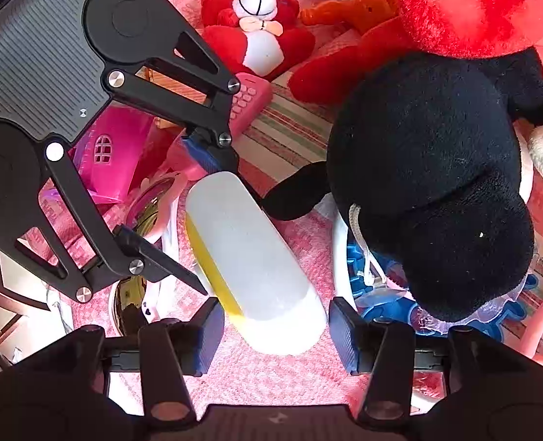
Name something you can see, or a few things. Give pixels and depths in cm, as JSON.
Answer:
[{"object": "red bear", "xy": [259, 29], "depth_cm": 25.6}]

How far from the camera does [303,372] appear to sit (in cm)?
18.7

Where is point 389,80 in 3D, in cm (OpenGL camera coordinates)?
(4.7, 5.6, -13.3)

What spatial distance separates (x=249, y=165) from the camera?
24.6 cm

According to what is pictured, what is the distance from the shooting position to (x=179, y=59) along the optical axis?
0.15m

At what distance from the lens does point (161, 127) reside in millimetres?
266

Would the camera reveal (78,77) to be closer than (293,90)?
Yes

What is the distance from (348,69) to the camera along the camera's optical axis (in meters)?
0.19

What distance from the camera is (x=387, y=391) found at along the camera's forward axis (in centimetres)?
6.4

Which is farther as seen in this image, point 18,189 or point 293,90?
point 293,90

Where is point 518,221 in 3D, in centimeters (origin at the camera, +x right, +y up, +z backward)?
(8.7, 0.0, -10.8)

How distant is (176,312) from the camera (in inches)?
8.51

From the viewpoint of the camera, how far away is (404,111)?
124 mm

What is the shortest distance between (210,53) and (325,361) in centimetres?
16.8

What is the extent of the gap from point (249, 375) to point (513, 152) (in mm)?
172

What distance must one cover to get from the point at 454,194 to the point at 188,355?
0.332 ft

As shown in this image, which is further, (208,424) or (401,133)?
(401,133)

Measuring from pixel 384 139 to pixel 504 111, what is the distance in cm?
5.6
